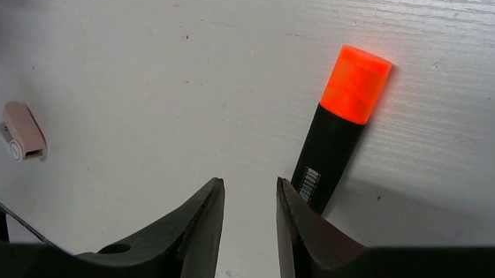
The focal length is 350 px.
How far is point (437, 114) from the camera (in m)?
0.17
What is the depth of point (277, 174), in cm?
22.3
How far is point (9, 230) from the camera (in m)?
0.51
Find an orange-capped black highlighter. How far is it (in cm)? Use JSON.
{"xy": [359, 75], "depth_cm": 16.8}
